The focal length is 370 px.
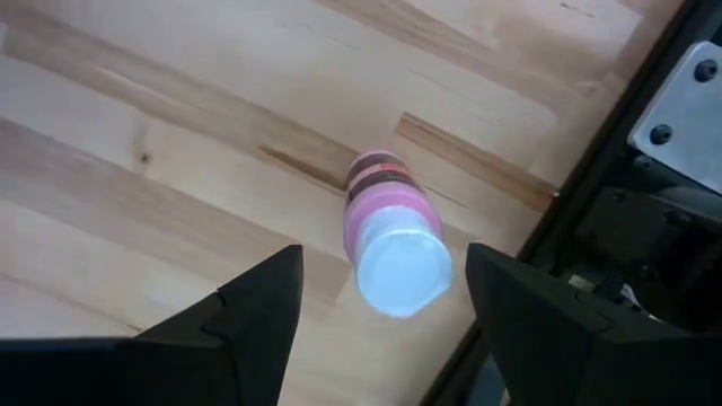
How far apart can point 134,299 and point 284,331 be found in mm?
172

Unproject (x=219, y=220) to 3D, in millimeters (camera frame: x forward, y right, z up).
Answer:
(200, -76, -11)

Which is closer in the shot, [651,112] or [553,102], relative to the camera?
[651,112]

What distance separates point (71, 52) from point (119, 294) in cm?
13.2

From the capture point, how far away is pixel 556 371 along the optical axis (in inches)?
2.67

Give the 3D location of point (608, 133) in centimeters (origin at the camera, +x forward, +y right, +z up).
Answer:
(18.2, 12.4, 3.3)

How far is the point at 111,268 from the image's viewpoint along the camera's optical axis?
8.16 inches

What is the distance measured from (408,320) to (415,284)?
0.132 meters

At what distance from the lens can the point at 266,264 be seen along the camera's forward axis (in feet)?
0.297

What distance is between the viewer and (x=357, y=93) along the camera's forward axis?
0.181 metres

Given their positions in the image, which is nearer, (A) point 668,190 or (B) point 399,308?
(B) point 399,308

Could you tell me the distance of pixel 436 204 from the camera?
0.656 ft

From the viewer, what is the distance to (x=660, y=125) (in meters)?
0.164

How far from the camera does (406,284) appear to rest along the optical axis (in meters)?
0.100

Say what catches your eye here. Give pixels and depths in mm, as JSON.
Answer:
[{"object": "pink white-capped bottle", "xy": [389, 243], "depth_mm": 97}]

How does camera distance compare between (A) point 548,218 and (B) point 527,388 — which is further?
(A) point 548,218

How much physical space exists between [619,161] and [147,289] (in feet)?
0.841

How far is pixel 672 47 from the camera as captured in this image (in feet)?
0.545
